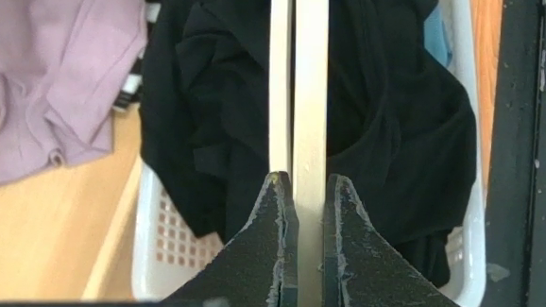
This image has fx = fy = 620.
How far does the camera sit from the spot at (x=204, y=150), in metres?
0.487 m from the camera.
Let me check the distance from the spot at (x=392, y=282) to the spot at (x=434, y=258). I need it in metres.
Just about 0.376 m.
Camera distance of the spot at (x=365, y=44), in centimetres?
I'd say 39.3 cm.
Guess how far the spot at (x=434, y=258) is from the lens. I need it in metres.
About 0.442 m.
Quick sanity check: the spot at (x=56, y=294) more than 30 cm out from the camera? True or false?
true
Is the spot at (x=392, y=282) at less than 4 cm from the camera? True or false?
false
